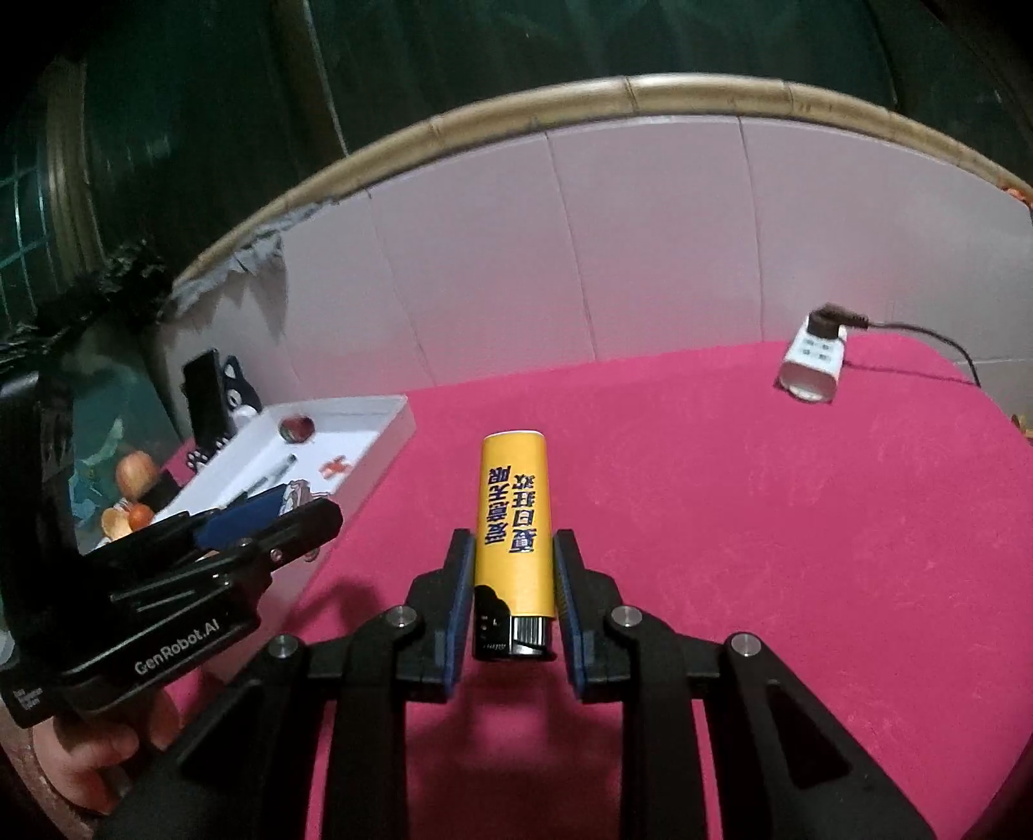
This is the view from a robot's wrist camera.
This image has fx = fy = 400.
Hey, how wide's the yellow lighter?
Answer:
Maybe 0.021 metres.
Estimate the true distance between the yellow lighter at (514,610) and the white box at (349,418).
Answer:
My estimate is 0.375 metres.
